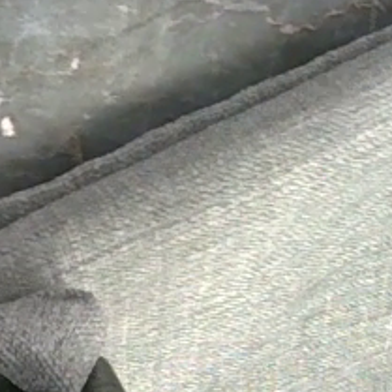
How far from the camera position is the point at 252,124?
0.158 m

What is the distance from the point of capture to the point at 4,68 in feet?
0.433

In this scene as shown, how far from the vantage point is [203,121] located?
15.8 centimetres

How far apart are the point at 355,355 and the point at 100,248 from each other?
103mm

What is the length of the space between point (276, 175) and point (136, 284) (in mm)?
34

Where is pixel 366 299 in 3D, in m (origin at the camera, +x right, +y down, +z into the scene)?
(0.042, 0.026, 0.211)

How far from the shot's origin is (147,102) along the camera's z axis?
0.497 ft

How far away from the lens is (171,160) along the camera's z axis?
151 millimetres

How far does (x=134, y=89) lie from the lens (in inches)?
5.85

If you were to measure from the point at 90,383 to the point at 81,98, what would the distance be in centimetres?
5.0

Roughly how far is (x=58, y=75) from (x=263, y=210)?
5.0 cm

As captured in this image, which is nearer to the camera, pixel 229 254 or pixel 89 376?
pixel 89 376

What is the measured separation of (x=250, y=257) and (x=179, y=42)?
4.8 cm

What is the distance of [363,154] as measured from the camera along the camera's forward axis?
0.558 ft

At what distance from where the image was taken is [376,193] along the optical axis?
0.186m

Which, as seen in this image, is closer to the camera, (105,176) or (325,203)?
(105,176)

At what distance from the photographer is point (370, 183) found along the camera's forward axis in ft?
0.591

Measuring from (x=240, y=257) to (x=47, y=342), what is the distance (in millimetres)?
55

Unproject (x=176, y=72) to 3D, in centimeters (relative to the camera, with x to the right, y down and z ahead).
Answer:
(-0.4, -2.2, 15.2)

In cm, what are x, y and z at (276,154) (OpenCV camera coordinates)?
(1.5, -0.8, 15.9)
